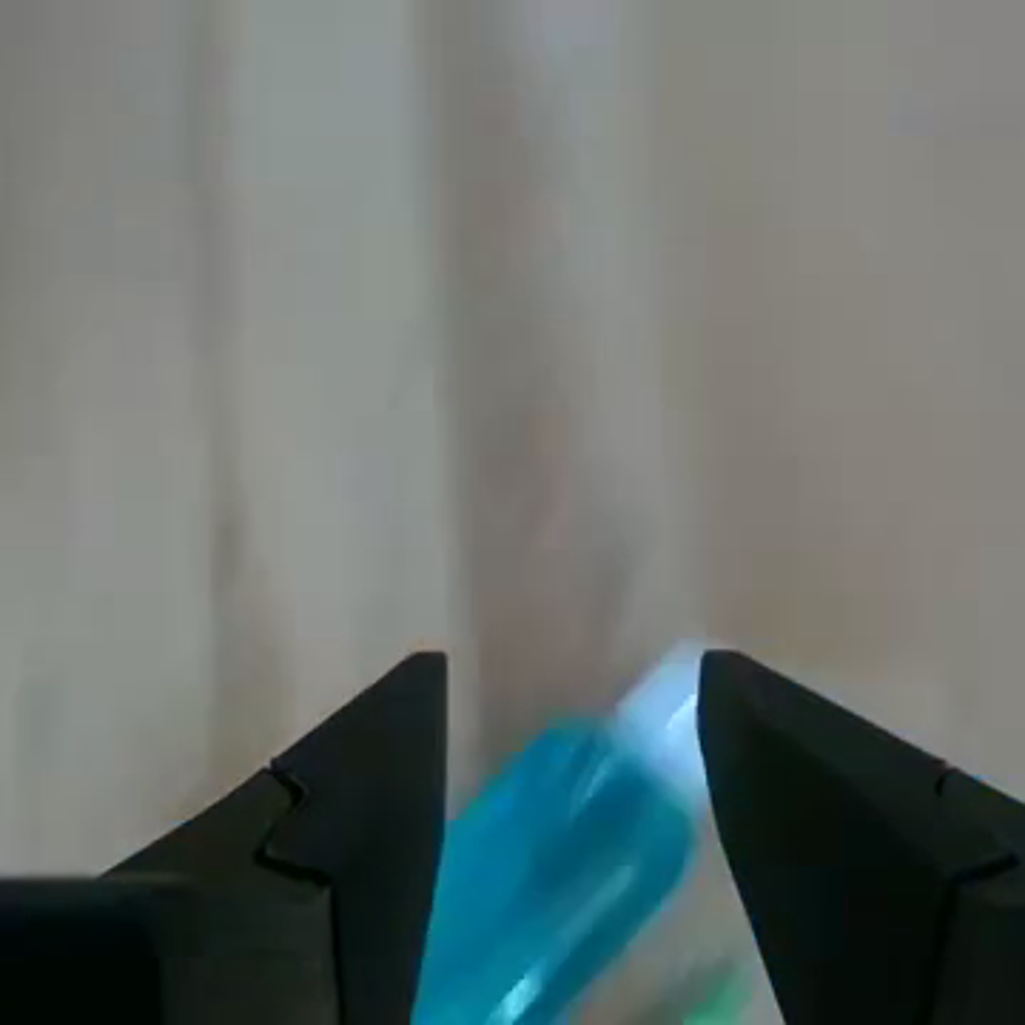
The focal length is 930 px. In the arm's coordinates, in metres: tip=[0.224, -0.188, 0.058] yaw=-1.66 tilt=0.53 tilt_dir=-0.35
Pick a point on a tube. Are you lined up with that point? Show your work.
Tube: at (550, 858)
Spot straight below the gripper: (490, 679)
Gap right in the image: about 0.009 m
Gap up in the image: about -0.029 m
Image right, in the arm's axes = (cos(yaw), sin(yaw)) = (cos(-1.66), sin(-1.66)) = (-0.089, -0.996)
Image up, in the arm's axes = (-sin(yaw), cos(yaw)) = (0.996, -0.089)
Move = gap right * image right + gap up * image up = 0.009 * (-0.089, -0.996) + (-0.029) * (0.996, -0.089) = (-0.030, -0.006) m
New position = tip + move = (0.224, -0.188) + (-0.030, -0.006) = (0.194, -0.194) m
Distance to move = sqrt((-0.030)^2 + (-0.006)^2) = 0.031 m
Lined up (within 0.02 m)? 0.031 >= 0.02, so no
